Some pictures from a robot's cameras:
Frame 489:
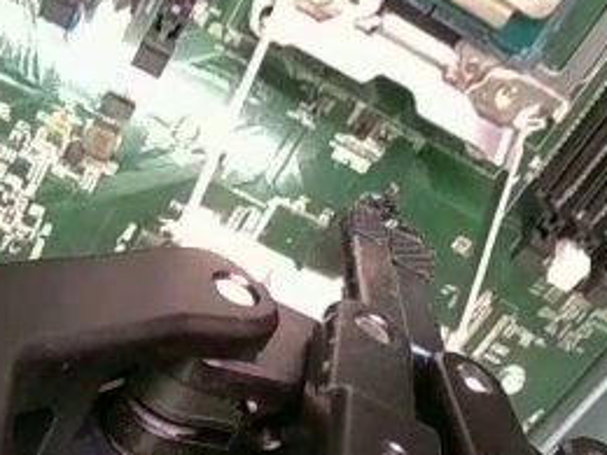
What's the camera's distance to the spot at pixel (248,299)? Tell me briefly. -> Around 119 millimeters.
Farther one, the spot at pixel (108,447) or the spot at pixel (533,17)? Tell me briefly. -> Probably the spot at pixel (533,17).
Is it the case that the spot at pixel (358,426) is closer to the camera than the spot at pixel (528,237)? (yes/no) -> Yes.
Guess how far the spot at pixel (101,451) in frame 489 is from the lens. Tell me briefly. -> Roughly 109 millimeters from the viewpoint.
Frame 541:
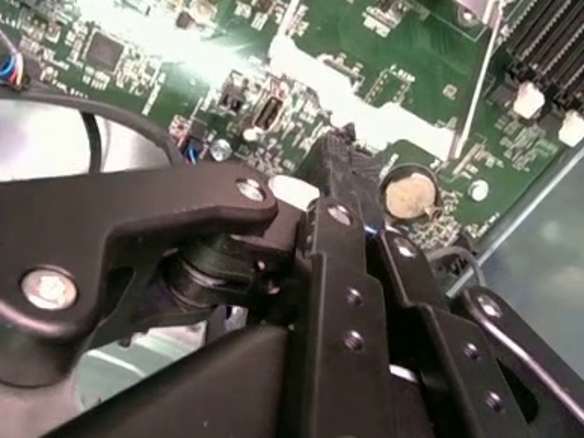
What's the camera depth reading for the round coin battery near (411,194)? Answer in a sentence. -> It's roughly 228 millimeters from the lens.
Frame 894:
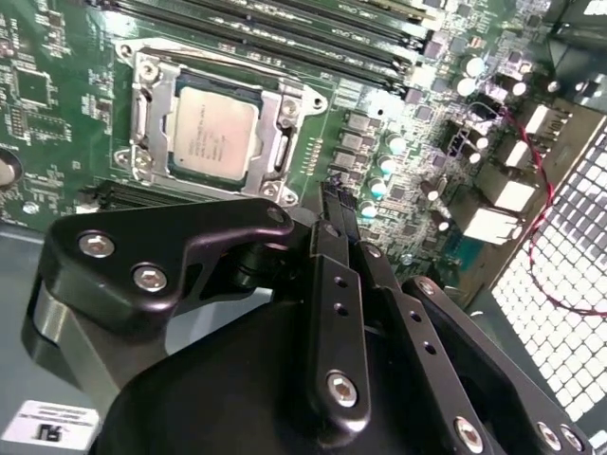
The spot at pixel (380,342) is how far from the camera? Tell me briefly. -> 93 millimeters from the camera.
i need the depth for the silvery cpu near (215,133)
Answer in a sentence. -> The camera is 189 millimeters from the silvery cpu near (215,133).
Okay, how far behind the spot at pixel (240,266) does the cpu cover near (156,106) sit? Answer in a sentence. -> The cpu cover near (156,106) is farther by 73 millimeters.
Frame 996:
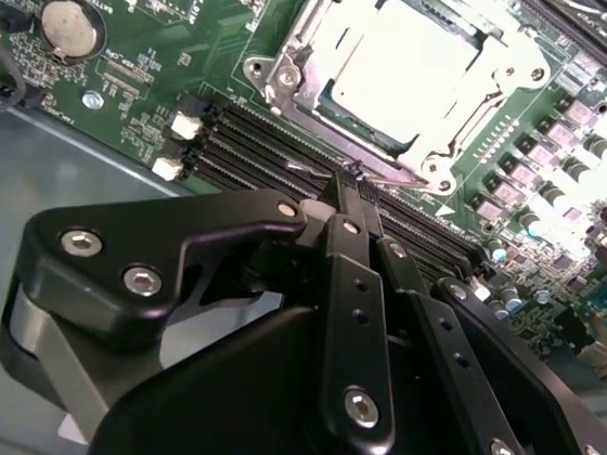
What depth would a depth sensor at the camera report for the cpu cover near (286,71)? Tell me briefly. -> Somewhere near 162 millimeters.
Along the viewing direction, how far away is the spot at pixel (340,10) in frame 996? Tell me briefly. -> Somewhere near 149 millimeters.
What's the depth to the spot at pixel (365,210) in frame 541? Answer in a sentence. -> The spot at pixel (365,210) in frame 541 sits about 143 millimeters away.
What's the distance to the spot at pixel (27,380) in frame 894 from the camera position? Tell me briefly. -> Depth: 157 millimeters.
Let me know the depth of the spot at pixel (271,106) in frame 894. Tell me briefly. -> 182 millimeters, roughly.
